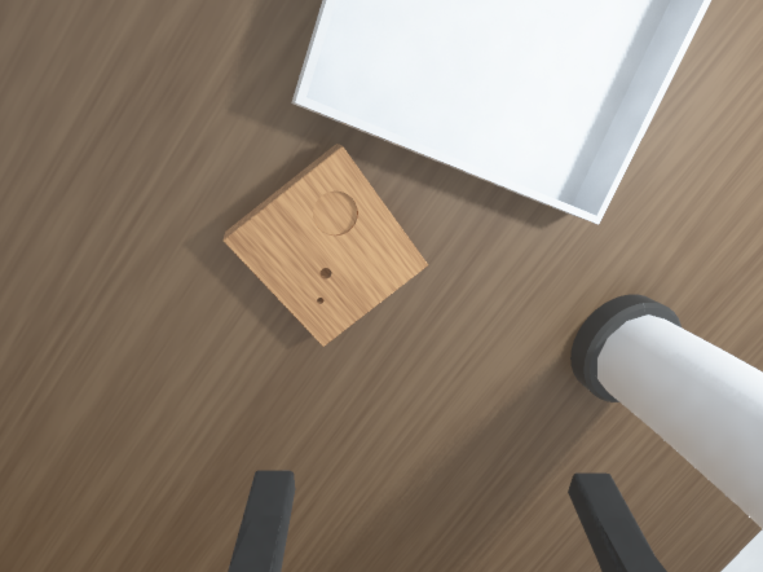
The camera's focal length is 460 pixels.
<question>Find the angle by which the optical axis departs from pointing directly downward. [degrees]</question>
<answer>25</answer>
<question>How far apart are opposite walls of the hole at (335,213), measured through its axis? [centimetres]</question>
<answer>3</answer>
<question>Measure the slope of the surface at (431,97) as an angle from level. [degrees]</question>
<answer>0</answer>
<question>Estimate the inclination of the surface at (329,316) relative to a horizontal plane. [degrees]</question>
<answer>0</answer>
